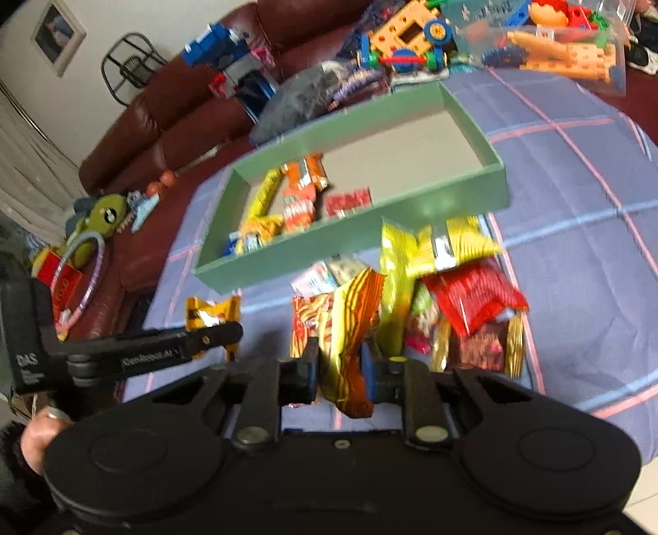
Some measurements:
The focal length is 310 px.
Point (365, 302): less than 20 centimetres from camera? Answer: yep
Point (201, 140): less than 50 centimetres from camera? Answer: nope
The dark red leather sofa at pixel (172, 103): less than 80 centimetres from camera? Answer: nope
The orange noodle-snack bag at pixel (350, 329): less than 5 centimetres from camera? Answer: nope
